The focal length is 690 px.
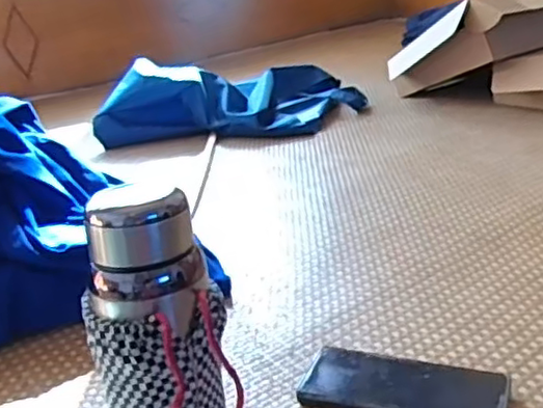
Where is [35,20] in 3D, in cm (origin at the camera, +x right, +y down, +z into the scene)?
(-67.7, -52.8, 193.6)

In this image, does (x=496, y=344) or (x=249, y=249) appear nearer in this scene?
(x=496, y=344)

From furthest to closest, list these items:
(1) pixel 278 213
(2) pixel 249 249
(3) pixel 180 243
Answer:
1. (1) pixel 278 213
2. (2) pixel 249 249
3. (3) pixel 180 243

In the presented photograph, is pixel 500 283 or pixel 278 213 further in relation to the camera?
pixel 278 213

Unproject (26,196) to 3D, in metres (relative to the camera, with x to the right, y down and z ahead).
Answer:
(-0.277, -0.008, 0.766)

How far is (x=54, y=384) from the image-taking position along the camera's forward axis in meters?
0.620

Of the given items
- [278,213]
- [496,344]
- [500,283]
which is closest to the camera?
[496,344]

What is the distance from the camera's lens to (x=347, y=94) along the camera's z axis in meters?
1.467

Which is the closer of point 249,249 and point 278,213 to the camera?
point 249,249

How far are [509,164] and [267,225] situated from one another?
1.325 feet

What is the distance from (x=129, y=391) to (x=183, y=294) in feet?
0.220

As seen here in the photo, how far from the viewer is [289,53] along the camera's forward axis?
237.6cm

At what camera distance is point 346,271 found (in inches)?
31.28

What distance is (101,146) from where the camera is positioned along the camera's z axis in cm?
141.6

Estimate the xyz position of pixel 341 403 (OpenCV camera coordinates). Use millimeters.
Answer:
(57, 163, 569)

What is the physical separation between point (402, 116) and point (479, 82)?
0.241 m

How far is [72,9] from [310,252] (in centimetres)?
148.0

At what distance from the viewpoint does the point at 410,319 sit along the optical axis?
0.692 metres

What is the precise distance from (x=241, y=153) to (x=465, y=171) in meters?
0.400

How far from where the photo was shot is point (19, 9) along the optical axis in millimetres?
1896

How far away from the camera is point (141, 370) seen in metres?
0.403

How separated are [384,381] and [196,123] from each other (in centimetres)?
91.1

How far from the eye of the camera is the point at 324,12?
2.529 meters
